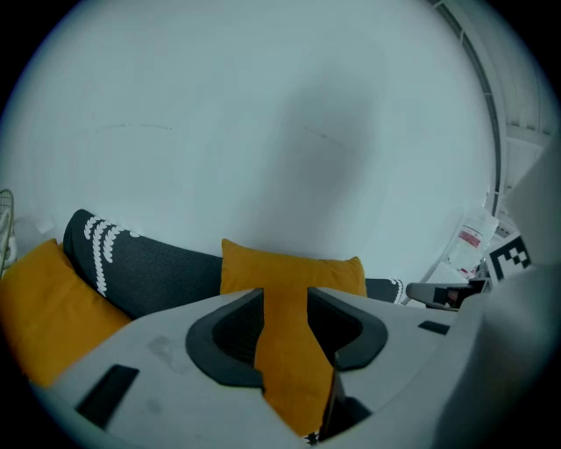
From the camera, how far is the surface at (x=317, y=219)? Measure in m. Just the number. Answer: 0.329
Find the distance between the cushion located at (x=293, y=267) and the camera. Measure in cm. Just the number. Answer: 26.4
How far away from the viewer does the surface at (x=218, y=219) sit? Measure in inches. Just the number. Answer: 11.4
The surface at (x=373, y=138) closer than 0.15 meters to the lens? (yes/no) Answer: no
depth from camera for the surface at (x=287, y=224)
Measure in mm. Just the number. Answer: 322
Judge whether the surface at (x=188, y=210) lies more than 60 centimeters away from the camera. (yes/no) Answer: no
